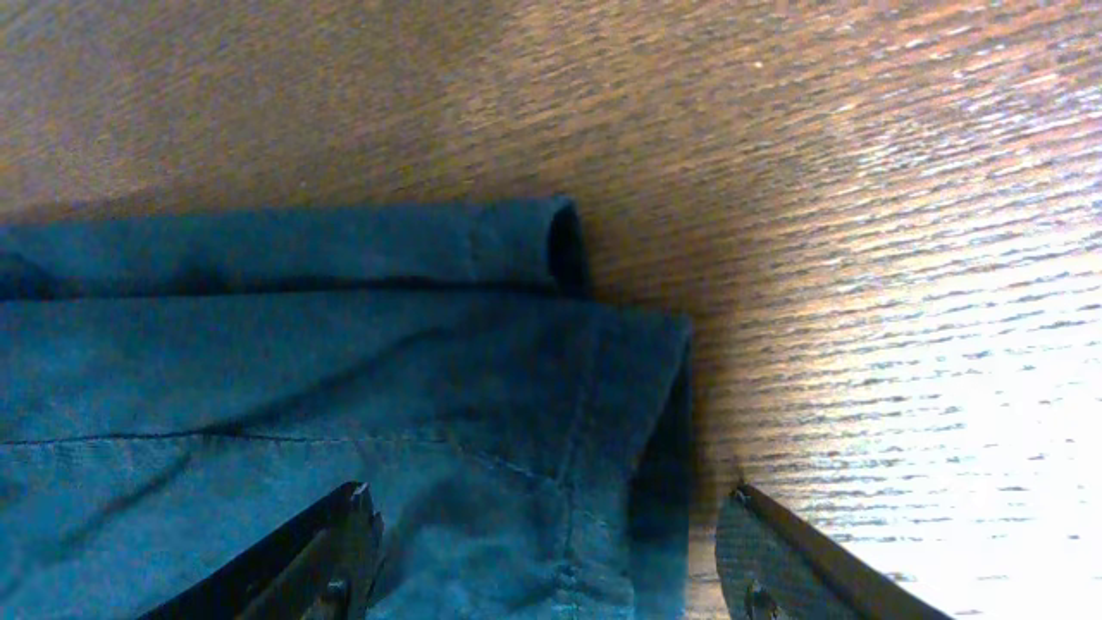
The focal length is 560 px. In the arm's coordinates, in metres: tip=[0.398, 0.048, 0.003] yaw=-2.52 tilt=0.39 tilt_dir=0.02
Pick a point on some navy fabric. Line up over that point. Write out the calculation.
Navy fabric: pixel (262, 355)
Where the gripper would land: (559, 490)
Error right in the image ~ -0.066 m
Error up in the image ~ 0.019 m
Image right, in the arm's axes = (cos(yaw), sin(yaw)) = (cos(-2.52), sin(-2.52)) = (-0.813, -0.582)
Image up, in the arm's axes = (-sin(yaw), cos(yaw)) = (0.582, -0.813)
Move = error right * image right + error up * image up = -0.066 * (-0.813, -0.582) + 0.019 * (0.582, -0.813) = (0.065, 0.023) m
New position = tip + move = (0.398, 0.048) + (0.065, 0.023) = (0.463, 0.071) m
Length of the move = sqrt(0.065**2 + 0.023**2) = 0.069 m
Lined up already (within 0.02 m)? 0.069 >= 0.02, so no
